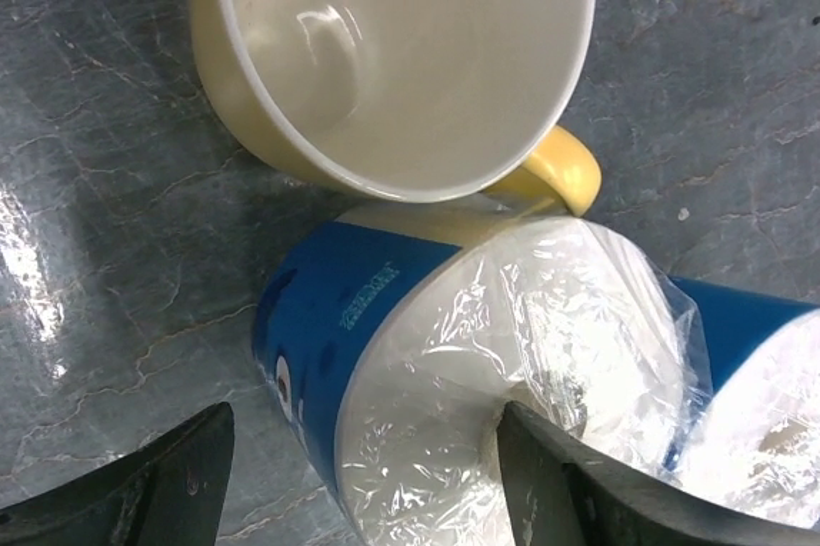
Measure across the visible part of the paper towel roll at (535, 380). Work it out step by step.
Physical size ≈ 10.2 cm
Endpoints: (365, 537), (652, 273)
Apparent size = √((652 - 365)² + (537 - 273)²) = 390 px
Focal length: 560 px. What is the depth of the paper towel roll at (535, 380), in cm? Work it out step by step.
Distance = focal length · physical size / apparent size = 560 · 10.2 / 390 = 14.6 cm
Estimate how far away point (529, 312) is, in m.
0.14
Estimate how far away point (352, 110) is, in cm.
19.8
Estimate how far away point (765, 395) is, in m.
0.19
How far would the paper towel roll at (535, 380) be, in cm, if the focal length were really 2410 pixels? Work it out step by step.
Distance = focal length · physical size / apparent size = 2410 · 10.2 / 390 = 63.0 cm
